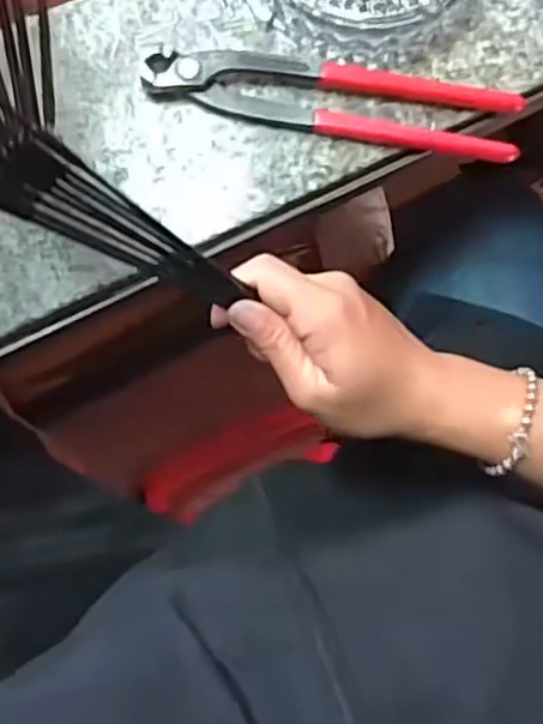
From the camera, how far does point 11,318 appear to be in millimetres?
384

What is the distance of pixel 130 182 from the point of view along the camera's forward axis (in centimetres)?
38.7

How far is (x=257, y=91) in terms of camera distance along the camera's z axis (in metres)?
0.39

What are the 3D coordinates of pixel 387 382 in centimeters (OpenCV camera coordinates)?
(5.4, 0.6, 36.5)

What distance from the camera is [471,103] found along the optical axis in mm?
391

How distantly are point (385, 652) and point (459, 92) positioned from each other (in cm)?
26.8

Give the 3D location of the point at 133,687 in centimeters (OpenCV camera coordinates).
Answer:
(-4.9, 10.9, 29.3)

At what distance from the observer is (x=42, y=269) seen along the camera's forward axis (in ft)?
1.27

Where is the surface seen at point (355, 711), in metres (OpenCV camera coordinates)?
(0.026, 0.107, 0.272)

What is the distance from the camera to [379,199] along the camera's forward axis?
1.00 meters

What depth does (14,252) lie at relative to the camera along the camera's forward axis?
15.10 inches

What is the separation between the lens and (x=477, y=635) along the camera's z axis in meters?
0.29

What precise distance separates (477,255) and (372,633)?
0.31 metres

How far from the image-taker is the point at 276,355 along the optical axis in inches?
14.39
